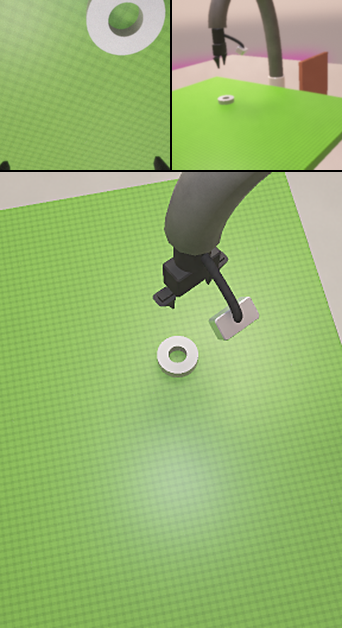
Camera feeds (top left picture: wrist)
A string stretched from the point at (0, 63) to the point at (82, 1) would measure 4.4 in.
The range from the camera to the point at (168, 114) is 11.6 in.
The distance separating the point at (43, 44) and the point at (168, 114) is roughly 7.5 in.
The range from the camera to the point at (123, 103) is 11.0 in.
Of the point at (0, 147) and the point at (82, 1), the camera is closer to the point at (82, 1).
